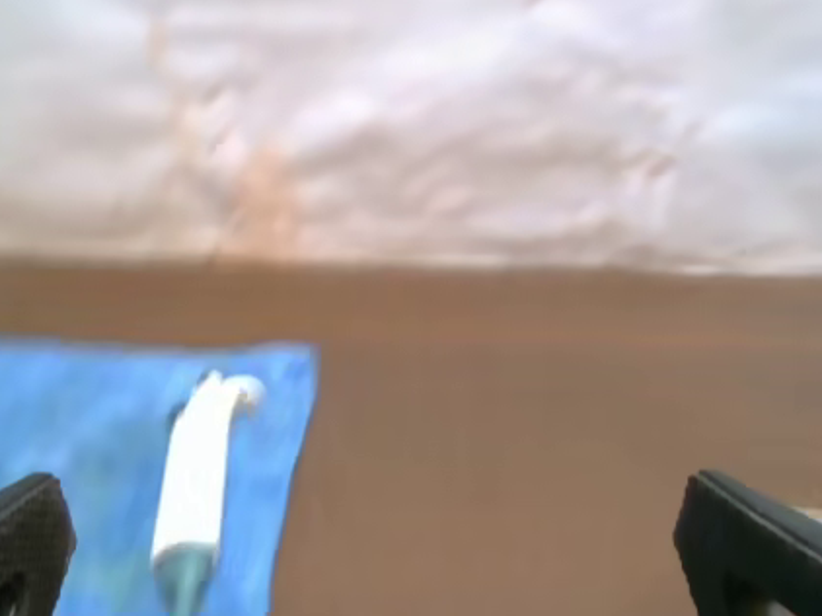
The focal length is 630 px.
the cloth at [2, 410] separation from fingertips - 39.5 cm
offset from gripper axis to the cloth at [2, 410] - left: 25.0 cm, down: 18.6 cm
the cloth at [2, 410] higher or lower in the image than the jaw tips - higher
